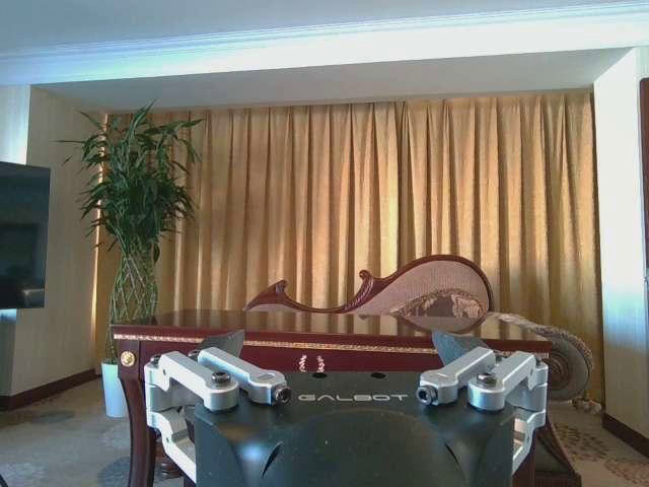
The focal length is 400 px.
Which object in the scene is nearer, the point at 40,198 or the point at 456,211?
the point at 40,198

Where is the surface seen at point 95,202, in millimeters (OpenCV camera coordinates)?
(-1511, -294, 2662)

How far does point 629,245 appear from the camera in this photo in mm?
2253

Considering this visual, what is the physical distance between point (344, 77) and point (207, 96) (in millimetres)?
1086

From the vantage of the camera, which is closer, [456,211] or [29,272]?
[29,272]

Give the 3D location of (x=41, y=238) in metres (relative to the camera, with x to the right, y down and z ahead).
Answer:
(-1.868, -0.047, 2.637)

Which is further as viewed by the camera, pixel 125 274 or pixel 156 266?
pixel 156 266

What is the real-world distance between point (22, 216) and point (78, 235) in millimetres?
730

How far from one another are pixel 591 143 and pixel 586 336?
1.46 metres

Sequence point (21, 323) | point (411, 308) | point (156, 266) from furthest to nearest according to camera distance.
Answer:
point (156, 266)
point (21, 323)
point (411, 308)

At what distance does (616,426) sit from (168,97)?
377.7cm

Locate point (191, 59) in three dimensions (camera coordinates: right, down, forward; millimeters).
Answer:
(-868, -1259, 2662)

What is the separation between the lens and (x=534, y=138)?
10.151 ft

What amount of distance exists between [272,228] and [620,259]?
7.921ft

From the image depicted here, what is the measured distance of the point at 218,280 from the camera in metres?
3.38

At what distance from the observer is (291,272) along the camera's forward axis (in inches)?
128.98

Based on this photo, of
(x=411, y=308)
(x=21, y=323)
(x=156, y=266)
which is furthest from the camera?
(x=156, y=266)

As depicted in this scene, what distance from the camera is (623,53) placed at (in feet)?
7.62

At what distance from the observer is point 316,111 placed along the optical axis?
334.1 cm

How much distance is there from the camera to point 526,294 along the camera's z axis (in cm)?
304.0

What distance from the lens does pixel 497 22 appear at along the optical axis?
7.772ft

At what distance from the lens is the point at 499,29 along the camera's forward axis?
2366mm

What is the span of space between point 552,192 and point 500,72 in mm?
1063
